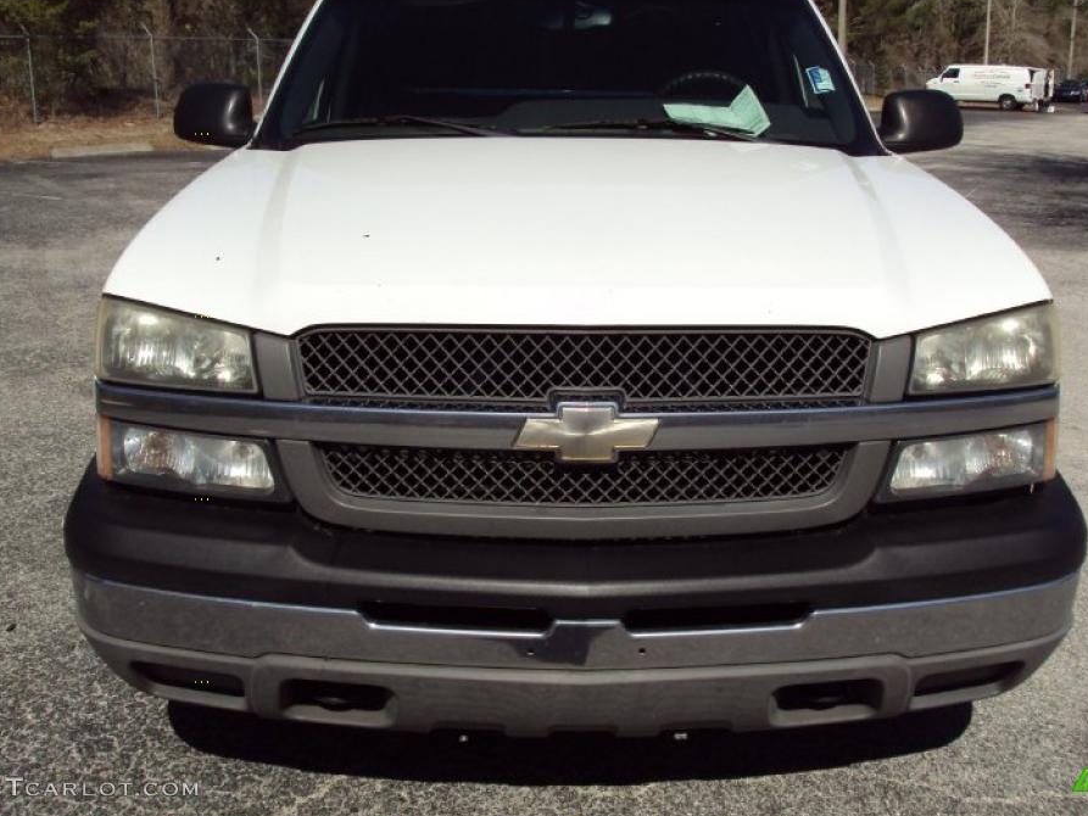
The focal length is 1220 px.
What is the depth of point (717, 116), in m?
3.63
